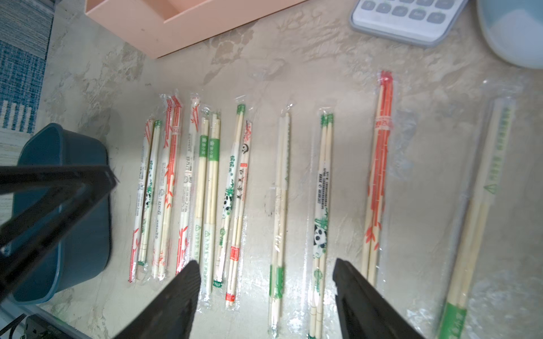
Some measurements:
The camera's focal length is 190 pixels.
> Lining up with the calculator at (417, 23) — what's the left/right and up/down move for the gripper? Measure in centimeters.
right by 12.6, up by 11.9
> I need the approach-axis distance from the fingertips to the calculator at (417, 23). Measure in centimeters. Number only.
13.5
